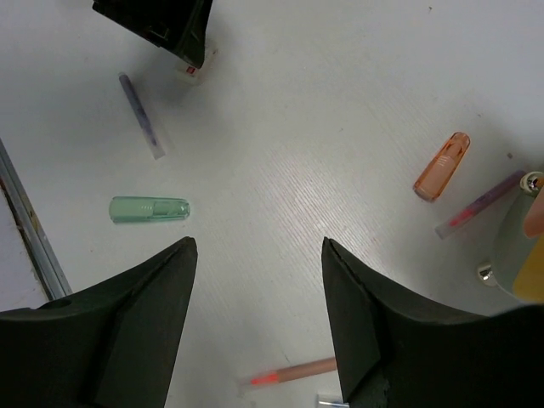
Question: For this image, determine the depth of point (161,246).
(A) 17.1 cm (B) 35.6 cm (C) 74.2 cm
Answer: (B)

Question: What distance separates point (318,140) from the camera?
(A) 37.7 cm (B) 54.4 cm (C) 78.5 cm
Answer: (A)

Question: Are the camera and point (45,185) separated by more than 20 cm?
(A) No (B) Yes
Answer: (B)

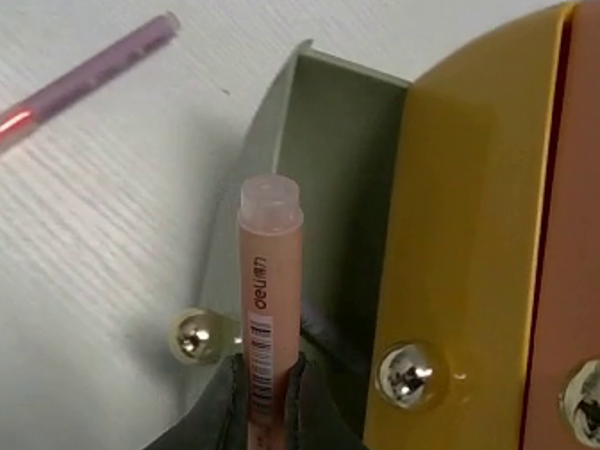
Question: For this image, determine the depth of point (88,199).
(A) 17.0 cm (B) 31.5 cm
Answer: (B)

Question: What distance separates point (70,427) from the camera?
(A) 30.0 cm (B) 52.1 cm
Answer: (A)

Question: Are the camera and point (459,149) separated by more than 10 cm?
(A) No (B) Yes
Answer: (B)

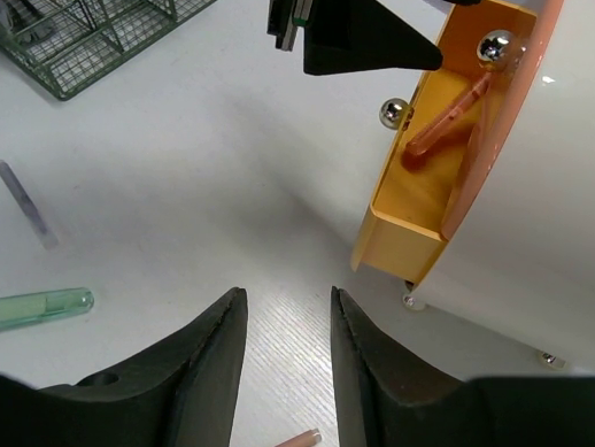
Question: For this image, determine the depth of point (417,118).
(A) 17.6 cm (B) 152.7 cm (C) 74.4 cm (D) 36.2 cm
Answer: (D)

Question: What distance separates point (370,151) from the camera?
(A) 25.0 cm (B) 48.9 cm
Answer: (B)

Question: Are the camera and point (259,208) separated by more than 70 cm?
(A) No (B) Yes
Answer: (A)

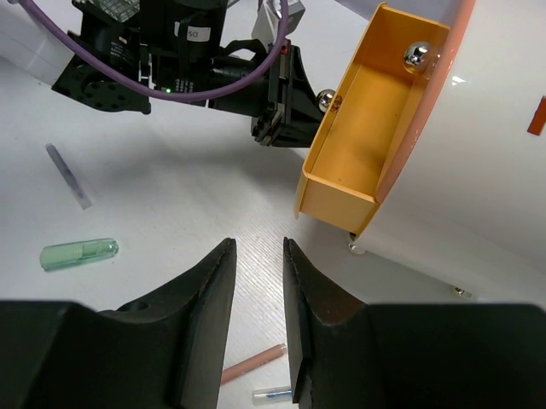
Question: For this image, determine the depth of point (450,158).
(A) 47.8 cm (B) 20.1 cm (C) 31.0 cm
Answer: (B)

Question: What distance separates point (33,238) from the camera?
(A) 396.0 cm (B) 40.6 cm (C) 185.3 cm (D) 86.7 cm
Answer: (B)

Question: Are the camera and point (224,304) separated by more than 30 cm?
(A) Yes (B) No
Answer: (B)

